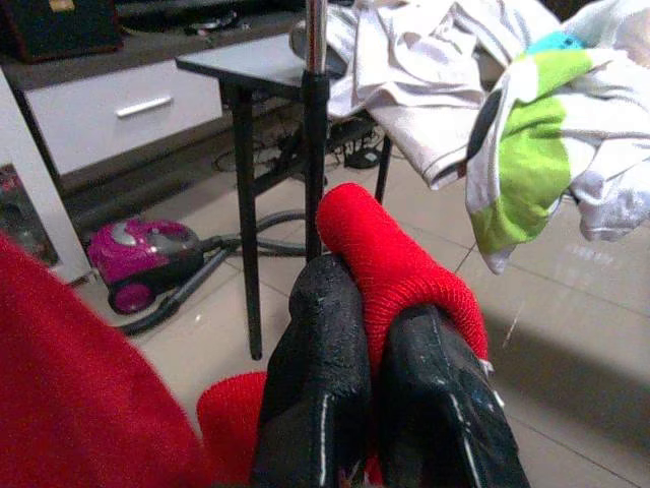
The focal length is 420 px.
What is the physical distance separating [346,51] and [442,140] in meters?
0.166

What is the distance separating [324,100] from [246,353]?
0.728 metres

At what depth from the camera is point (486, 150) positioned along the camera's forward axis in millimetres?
359

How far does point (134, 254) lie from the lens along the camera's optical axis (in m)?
1.003

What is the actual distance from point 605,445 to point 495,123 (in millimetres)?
816

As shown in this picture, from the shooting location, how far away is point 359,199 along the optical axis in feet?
0.300

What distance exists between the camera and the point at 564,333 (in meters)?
1.045

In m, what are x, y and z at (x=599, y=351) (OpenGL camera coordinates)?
(0.657, -0.260, -0.999)

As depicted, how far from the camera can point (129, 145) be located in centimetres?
106.7

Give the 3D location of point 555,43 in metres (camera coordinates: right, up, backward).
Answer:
(0.230, 0.205, -0.419)

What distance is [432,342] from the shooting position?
6.0 cm

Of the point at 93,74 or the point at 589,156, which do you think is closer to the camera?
the point at 589,156

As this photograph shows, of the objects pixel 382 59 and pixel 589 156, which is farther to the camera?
pixel 382 59

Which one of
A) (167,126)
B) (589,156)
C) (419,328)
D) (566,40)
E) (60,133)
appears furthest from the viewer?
(167,126)

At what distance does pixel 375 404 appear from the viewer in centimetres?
6.5

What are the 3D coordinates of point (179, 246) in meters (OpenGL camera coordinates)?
(-0.396, -0.007, -1.090)

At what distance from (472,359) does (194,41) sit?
49.11 inches

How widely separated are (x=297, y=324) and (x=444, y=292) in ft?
0.081

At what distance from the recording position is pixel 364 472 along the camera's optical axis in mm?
65

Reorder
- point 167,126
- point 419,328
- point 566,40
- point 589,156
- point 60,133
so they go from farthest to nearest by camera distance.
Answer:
point 167,126 → point 60,133 → point 566,40 → point 589,156 → point 419,328

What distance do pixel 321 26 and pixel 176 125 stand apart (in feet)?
2.920

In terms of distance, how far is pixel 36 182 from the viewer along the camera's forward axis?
0.910 meters

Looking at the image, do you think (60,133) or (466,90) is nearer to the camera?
(466,90)
